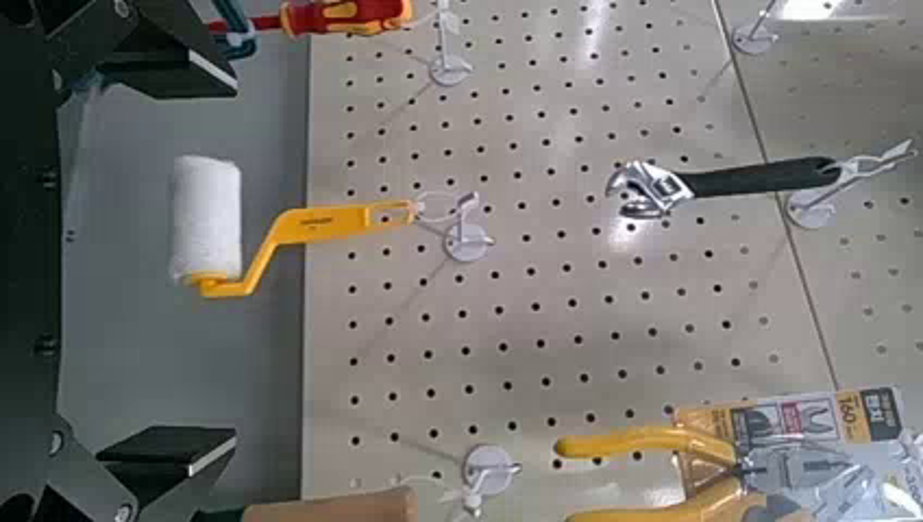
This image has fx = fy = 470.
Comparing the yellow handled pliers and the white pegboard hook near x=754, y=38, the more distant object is the white pegboard hook.
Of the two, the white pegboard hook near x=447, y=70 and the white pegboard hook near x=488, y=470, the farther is the white pegboard hook near x=447, y=70.
